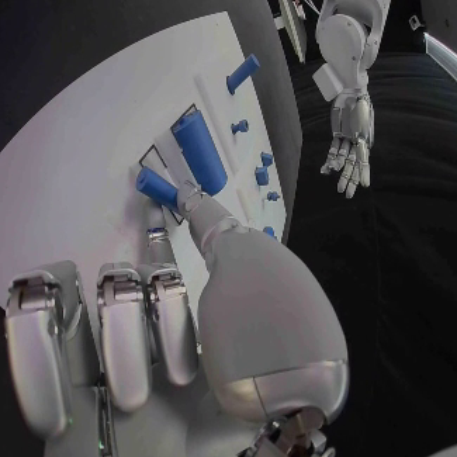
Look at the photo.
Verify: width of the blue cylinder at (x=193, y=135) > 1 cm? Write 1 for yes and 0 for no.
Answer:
1
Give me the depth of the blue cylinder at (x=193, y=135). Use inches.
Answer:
about 5.5 in
